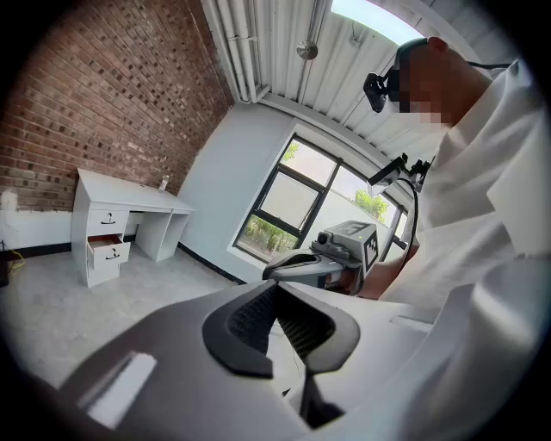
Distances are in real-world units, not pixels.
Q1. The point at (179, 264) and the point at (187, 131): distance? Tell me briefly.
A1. About 5.9 feet.

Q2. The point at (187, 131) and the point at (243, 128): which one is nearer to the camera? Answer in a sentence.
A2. That's the point at (187, 131).

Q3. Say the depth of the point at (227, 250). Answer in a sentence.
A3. It's about 6.0 feet away.

